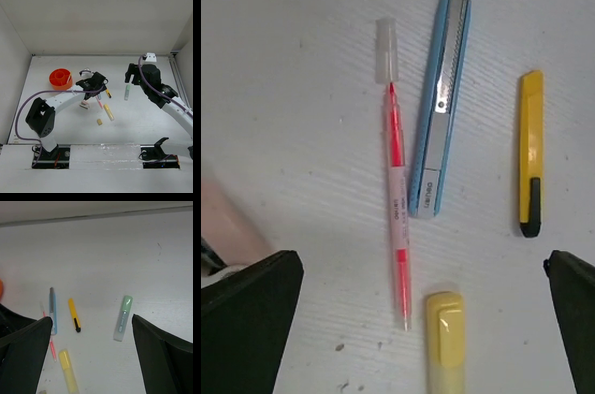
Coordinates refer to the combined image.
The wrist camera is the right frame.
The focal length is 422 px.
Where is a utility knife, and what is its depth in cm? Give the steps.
Pixel: (442, 112)
Opposite edges: (423, 86), (457, 91)
Span in pixels = √((457 - 423)² + (91 - 86)²) = 34 px
Actual span ≈ 1.9 cm
Distance from the camera = focal length · actual span / span in pixels = 422 · 1.9 / 34 = 23.6 cm
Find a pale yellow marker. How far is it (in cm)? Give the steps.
Pixel: (446, 368)
Opposite edges: (427, 370), (464, 368)
Span in pixels = √((464 - 427)² + (370 - 368)²) = 37 px
Actual span ≈ 2.5 cm
Distance from the camera = focal length · actual span / span in pixels = 422 · 2.5 / 37 = 28.5 cm
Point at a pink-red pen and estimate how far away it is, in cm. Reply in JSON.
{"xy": [398, 196], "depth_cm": 23.8}
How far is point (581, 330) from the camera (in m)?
0.118
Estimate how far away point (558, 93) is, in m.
0.263
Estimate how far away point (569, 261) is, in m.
0.131
